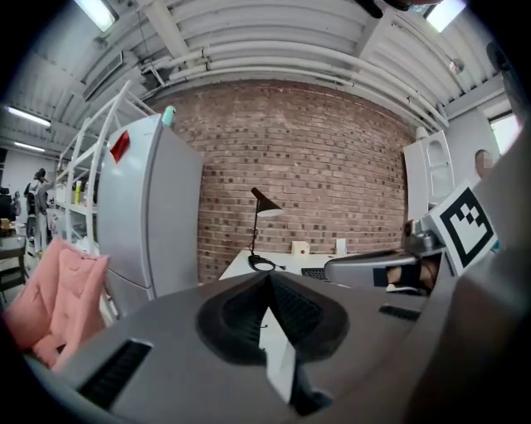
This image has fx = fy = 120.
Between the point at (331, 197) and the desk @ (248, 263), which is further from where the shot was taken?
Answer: the point at (331, 197)
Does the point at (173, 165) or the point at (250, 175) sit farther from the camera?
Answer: the point at (250, 175)
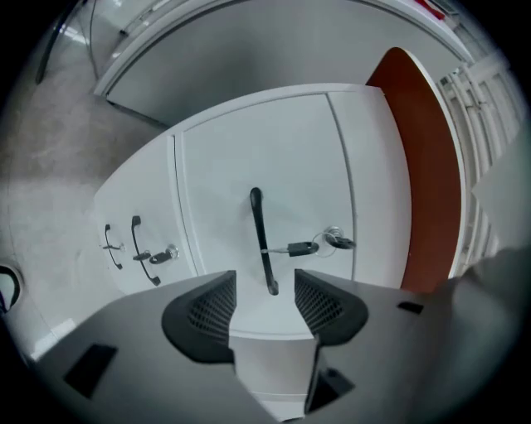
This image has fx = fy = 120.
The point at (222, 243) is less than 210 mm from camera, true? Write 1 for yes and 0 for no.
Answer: 1
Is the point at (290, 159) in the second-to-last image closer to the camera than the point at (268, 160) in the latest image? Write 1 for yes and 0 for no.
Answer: 0
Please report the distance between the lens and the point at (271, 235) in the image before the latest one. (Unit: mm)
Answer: 975 mm
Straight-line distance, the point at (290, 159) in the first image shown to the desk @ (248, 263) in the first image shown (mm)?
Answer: 845 mm
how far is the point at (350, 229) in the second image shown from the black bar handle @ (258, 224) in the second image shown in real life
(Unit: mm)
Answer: 79 mm
